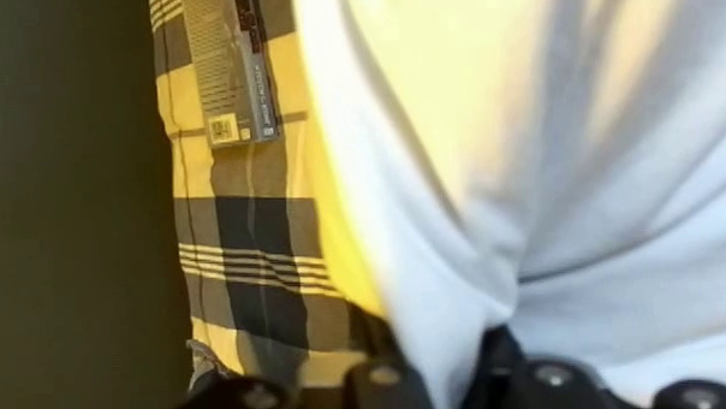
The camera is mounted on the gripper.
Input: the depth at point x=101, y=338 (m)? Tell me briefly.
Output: Its depth is about 2.30 meters.
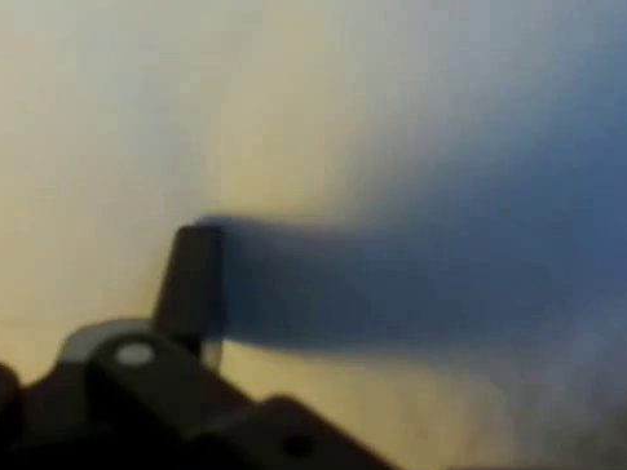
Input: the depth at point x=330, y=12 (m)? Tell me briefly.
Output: Its depth is about 0.13 meters.
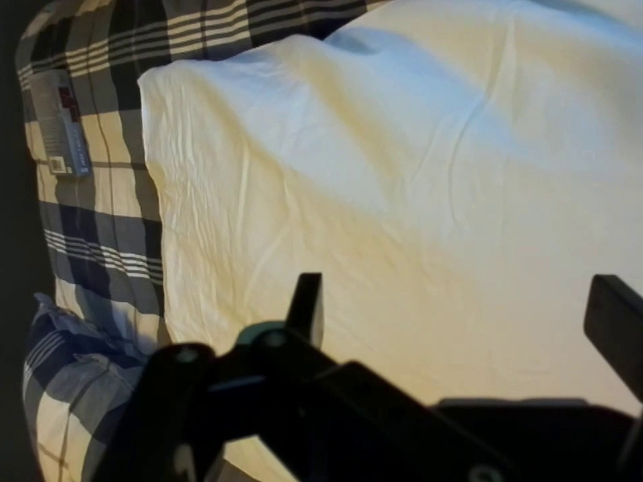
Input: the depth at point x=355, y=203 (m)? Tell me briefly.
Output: Its depth is about 0.32 meters.
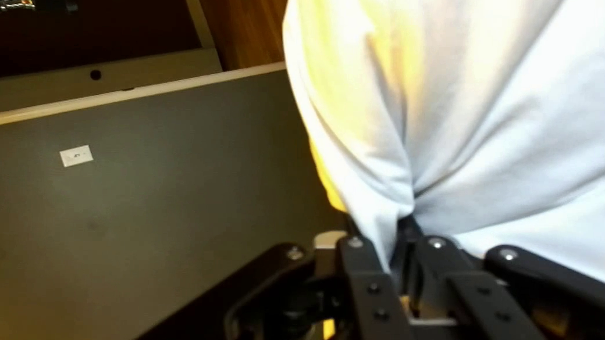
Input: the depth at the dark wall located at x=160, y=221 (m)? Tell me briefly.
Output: Its depth is about 1.98 meters.
